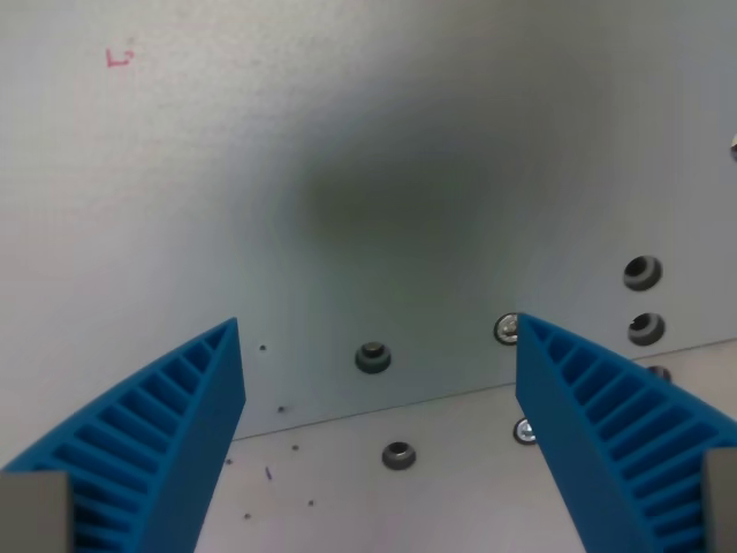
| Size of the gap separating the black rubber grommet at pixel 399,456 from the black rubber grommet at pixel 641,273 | 138 millimeters |
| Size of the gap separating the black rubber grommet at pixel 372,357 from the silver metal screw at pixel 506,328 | 53 millimeters |
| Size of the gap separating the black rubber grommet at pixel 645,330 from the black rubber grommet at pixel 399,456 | 125 millimeters |
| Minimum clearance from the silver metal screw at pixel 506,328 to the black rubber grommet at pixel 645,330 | 55 millimeters |
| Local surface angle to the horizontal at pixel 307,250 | 0° |
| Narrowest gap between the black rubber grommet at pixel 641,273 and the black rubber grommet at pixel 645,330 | 13 millimeters |
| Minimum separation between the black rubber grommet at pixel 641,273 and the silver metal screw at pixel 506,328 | 53 millimeters |
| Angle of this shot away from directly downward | 22° |
